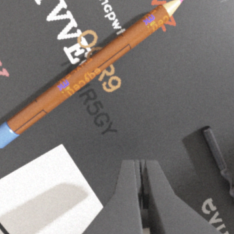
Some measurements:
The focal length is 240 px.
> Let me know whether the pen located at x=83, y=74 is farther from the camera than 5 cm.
yes
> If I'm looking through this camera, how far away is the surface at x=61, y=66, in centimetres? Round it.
I'd say 13 cm.
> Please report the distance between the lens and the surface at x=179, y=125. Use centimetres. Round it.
Around 14 cm.
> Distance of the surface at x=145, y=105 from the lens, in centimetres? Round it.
The camera is 14 cm from the surface at x=145, y=105.
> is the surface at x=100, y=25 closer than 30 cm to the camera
yes
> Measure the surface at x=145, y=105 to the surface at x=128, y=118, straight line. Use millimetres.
My estimate is 12 mm.
